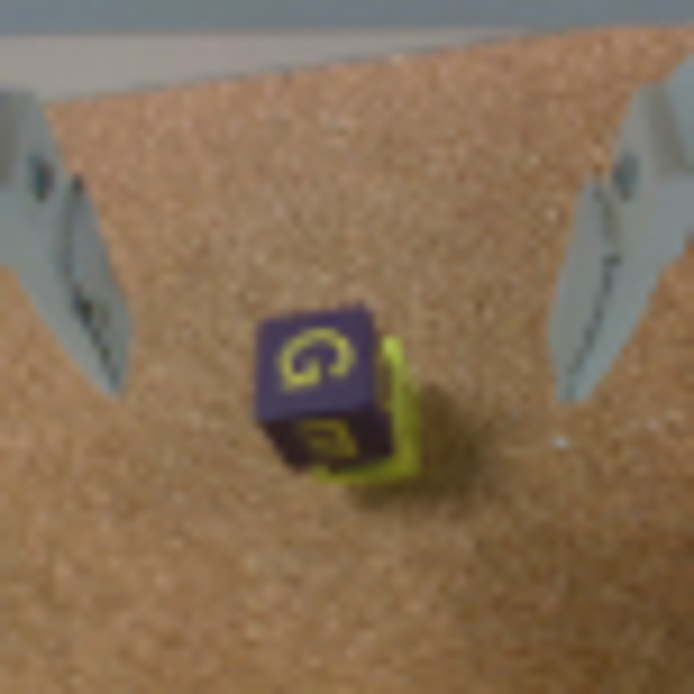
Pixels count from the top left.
lens-to-yellow-green block seen at 406,442 distance (centimeters) = 31.2
nearer item, the purple block seen at 324,378 vs pixel 515,424 = purple block seen at 324,378
pixel 232,68 camera distance (centimeters) = 46.9
depth to pixel 278,671 (centimeters) = 29.9
pixel 369,123 depth estimate (centimeters) = 42.7
